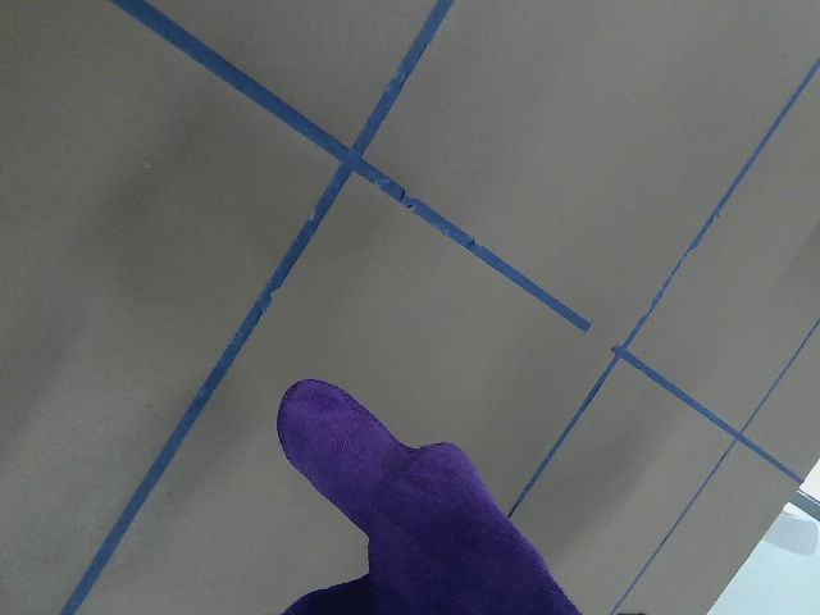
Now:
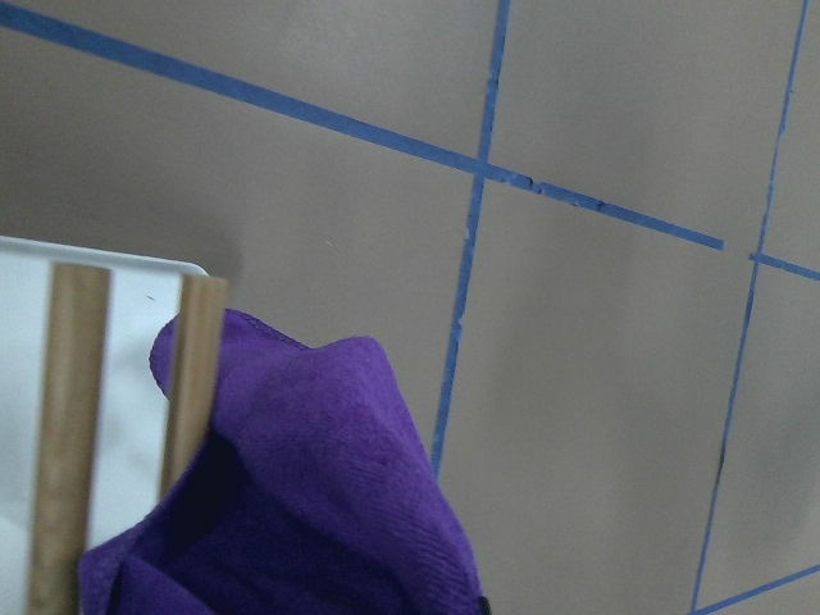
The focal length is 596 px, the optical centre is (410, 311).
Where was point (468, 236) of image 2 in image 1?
[312, 218]
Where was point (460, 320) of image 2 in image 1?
[272, 293]
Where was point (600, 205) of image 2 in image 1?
[470, 243]
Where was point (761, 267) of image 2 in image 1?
[621, 361]
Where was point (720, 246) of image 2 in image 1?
[585, 328]
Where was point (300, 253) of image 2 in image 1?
[113, 164]
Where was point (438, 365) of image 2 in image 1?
[235, 327]
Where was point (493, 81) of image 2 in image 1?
[397, 81]
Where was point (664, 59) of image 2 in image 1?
[594, 133]
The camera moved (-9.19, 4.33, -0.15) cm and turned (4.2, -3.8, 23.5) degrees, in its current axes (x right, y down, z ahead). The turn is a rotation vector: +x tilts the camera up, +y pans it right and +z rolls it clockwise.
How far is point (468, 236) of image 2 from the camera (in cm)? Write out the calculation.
Same point in image 1: (312, 218)
Lens distortion: small
Without the rotation = (312, 218) rotated by (-4.2, 3.8, -23.5) degrees = (332, 300)
Disparity in x = 332 - 468 = -136 px
Pixels from centre = 332 - 410 = -78 px
Depth = (focal length · move right - pixels from centre · move ahead) / disparity = (596 · (-9.19) - (-78) · (-0.15)) / (-136) = (-5477.24 - 11.7) / (-136) = -5488.94 / (-136) = 40.4 cm
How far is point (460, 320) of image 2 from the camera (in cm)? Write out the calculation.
Same point in image 1: (272, 293)
Lens distortion: small
Without the rotation = (272, 293) rotated by (-4.2, 3.8, -23.5) degrees = (325, 384)
Disparity in x = 325 - 460 = -135 px
Pixels from centre = 325 - 410 = -85 px
Depth = (focal length · move right - pixels from centre · move ahead) / disparity = (596 · (-9.19) - (-85) · (-0.15)) / (-135) = (-5477.24 - 12.75) / (-135) = -5489.99 / (-135) = 40.7 cm
